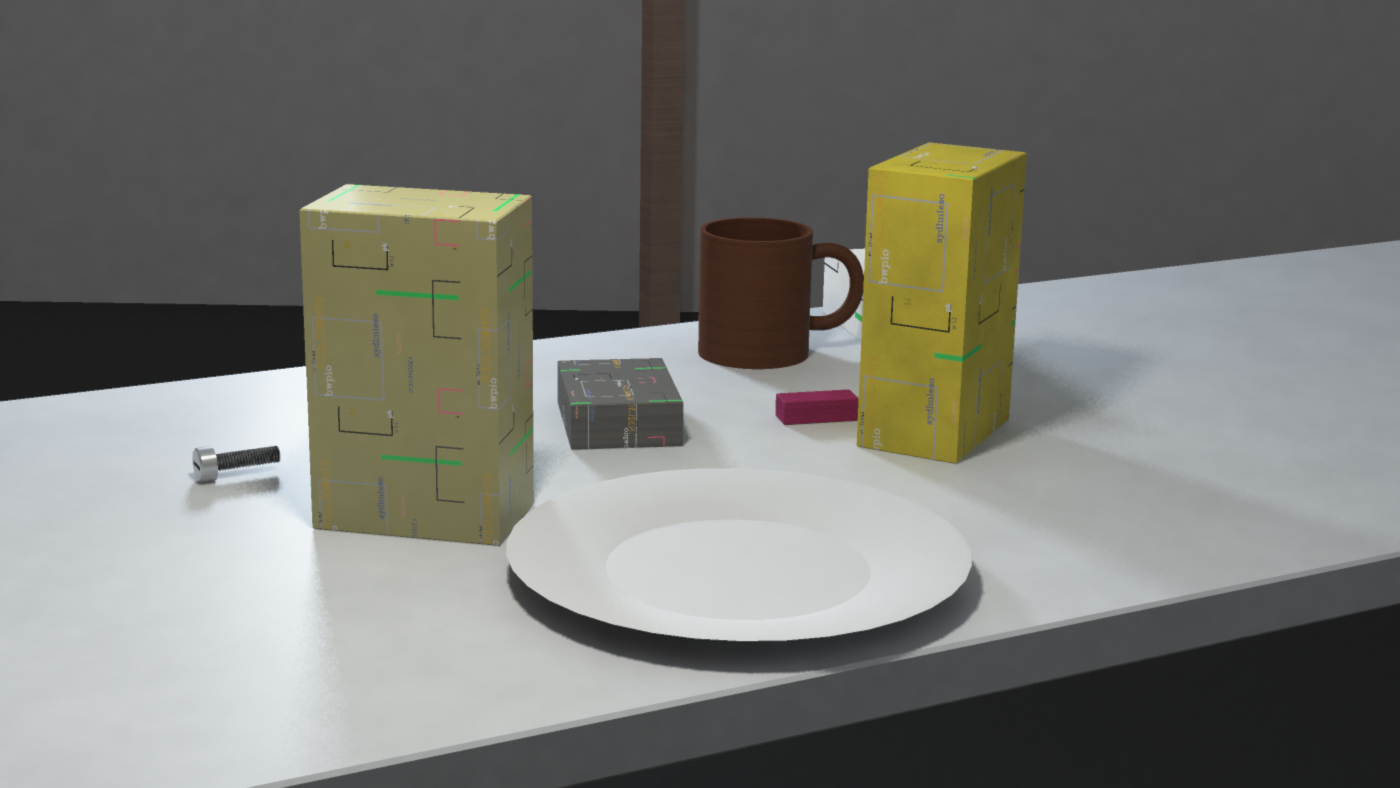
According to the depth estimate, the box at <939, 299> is 113.3 cm from the camera.
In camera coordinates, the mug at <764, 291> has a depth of 131.2 cm.
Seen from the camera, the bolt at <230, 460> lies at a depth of 110.5 cm.
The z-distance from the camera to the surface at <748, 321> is 131.8 cm.
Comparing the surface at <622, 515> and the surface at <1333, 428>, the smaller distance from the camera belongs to the surface at <622, 515>.
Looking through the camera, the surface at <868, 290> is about 115.1 cm away.
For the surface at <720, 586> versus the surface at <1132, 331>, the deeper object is the surface at <1132, 331>.
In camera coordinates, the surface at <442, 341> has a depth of 99.5 cm.
